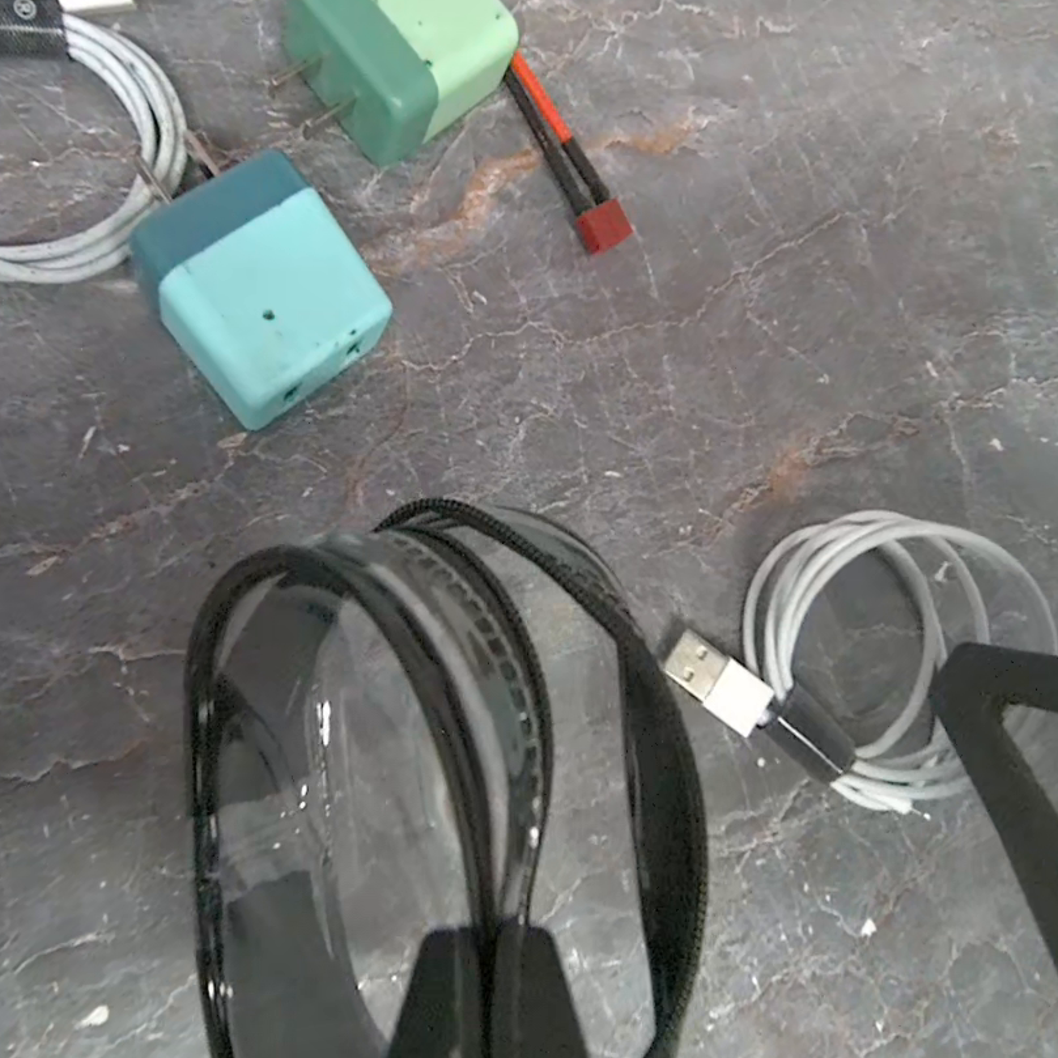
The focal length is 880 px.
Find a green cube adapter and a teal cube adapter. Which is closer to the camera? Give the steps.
Green cube adapter: pixel (403, 35), depth ~ 21.4 cm
Teal cube adapter: pixel (270, 294), depth ~ 19.0 cm
Comparison: 19.0 < 21.4
Answer: teal cube adapter
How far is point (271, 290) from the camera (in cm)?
19.0
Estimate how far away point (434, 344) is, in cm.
22.8
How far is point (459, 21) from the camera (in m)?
0.221
